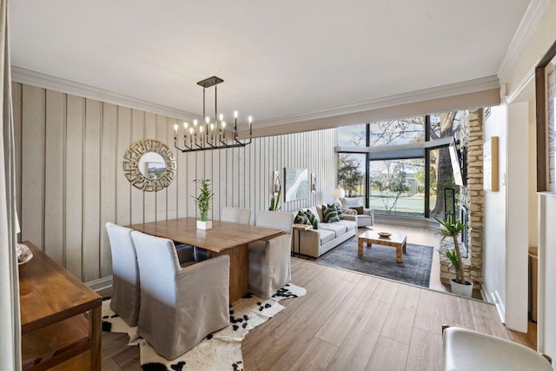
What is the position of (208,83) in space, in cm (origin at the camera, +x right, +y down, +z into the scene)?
(-74, -108, 262)

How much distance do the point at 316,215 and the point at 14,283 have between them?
5.44 meters

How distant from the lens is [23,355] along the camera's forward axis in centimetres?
115

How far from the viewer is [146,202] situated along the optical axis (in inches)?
133

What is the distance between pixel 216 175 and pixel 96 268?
2.09 metres

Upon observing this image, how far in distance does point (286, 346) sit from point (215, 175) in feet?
9.58

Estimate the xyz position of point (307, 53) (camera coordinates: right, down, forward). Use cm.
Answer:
(24, -109, 205)

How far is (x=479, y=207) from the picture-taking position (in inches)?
137

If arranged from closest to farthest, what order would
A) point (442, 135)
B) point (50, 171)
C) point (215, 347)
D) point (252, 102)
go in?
point (215, 347) → point (50, 171) → point (252, 102) → point (442, 135)

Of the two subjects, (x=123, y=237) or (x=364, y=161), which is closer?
(x=123, y=237)

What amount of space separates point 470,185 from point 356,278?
83.3 inches

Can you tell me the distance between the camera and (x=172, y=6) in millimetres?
1491

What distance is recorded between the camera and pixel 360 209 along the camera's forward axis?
7695 millimetres

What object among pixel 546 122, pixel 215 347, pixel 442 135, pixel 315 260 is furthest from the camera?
pixel 442 135

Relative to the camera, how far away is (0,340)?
2.08ft

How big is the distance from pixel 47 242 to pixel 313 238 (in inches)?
142

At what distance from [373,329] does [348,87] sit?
2.47 meters

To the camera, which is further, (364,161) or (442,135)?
(364,161)

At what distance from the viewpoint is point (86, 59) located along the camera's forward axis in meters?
2.16

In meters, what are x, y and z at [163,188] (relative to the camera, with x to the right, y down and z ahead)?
(-1.65, 0.04, 3.56)

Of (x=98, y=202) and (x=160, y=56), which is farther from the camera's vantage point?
(x=98, y=202)

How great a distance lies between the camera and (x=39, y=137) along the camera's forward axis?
8.19 ft

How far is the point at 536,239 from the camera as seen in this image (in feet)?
8.70
